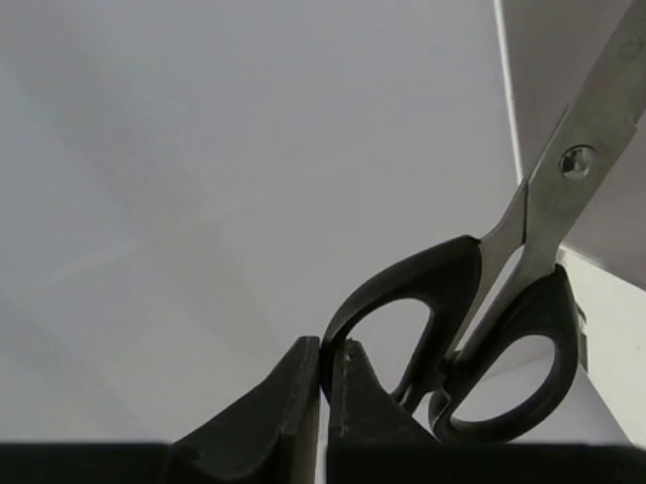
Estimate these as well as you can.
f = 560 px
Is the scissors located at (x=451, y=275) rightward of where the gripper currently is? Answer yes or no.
yes
